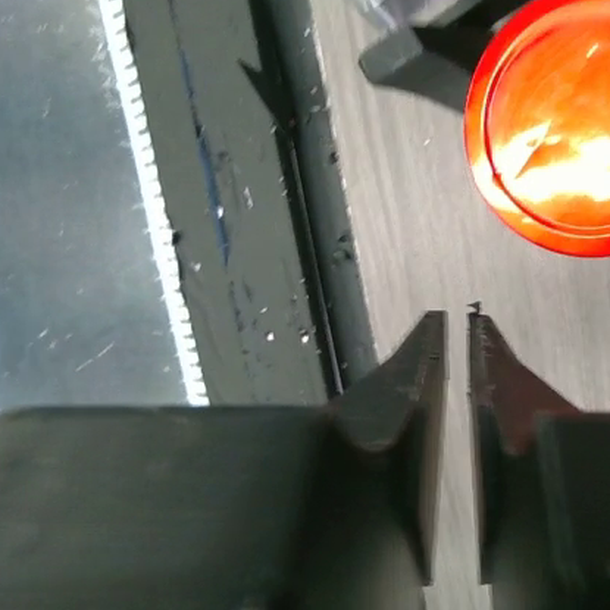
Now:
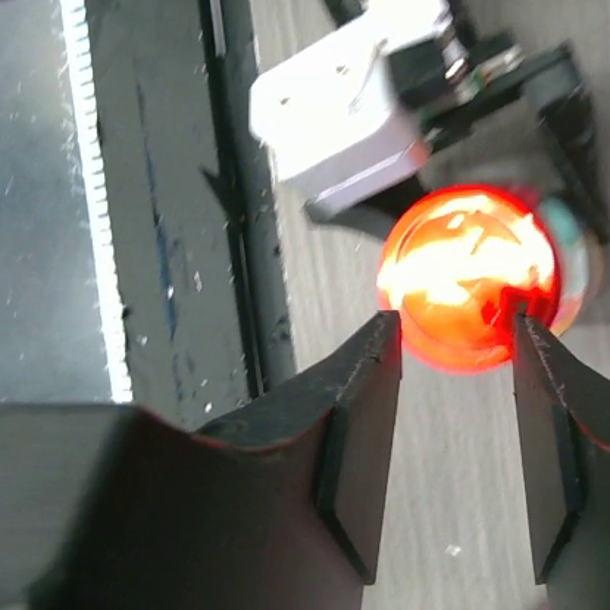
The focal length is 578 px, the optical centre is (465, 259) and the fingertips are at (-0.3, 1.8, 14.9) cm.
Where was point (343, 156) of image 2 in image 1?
out of view
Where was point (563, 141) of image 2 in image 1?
out of view
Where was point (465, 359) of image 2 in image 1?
[594, 237]
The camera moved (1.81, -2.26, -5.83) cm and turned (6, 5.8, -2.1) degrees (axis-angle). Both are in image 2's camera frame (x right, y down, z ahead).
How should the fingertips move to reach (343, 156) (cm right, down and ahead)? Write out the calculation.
Match in image 1: out of view, so can't triangulate
Depth ≈ 16.3 cm
Right of the camera = (x − centre x) × depth / focal length = (343 − 465) × 16.3 / 578 = -3.4 cm
Down from the camera = (y − centre y) × depth / focal length = (156 − 259) × 16.3 / 578 = -2.9 cm
From the fingertips = (right, down, depth) − fingertips = (-3.4, -2.9, 16.3) − (-0.3, 1.8, 14.9) = (-3.1, -4.7, 1.4) cm
Between the fingers? no
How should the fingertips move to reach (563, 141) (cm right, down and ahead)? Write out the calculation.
Match in image 1: out of view, so can't triangulate
Depth ≈ 23.7 cm
Right of the camera = (x − centre x) × depth / focal length = (563 − 465) × 23.7 / 578 = 4.0 cm
Down from the camera = (y − centre y) × depth / focal length = (141 − 259) × 23.7 / 578 = -4.8 cm
From the fingertips = (right, down, depth) − fingertips = (4.0, -4.8, 23.7) − (-0.3, 1.8, 14.9) = (4.3, -6.6, 8.8) cm
Between the fingers? no
